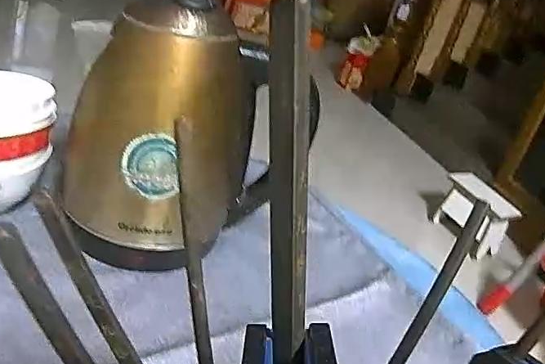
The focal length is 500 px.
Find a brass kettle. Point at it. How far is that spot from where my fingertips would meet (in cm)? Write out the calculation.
Where the fingertips would meet: pixel (277, 340), depth ~ 13.1 cm
Brass kettle: pixel (173, 60), depth ~ 34.6 cm
Ahead = object depth - fingertip depth = 34.6 - 13.1 = 21.5 cm
Right of the fingertips ~ -7.5 cm
Down from the fingertips ~ -14.2 cm
Distance = sqrt(ahead**2 + right**2 + down**2) = sqrt(21.5**2 + (-7.5)**2 + (-14.2)**2) = 26.8 cm
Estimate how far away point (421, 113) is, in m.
2.931
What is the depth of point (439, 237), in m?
1.931
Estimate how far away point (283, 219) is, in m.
0.101
